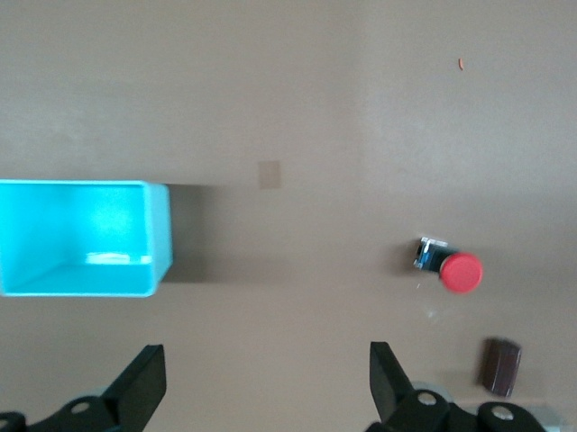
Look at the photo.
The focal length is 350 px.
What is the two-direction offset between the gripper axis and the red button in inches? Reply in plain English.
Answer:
6.8 in right and 0.0 in up should do it.
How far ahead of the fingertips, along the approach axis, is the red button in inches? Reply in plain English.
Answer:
Estimated 6.6 in.
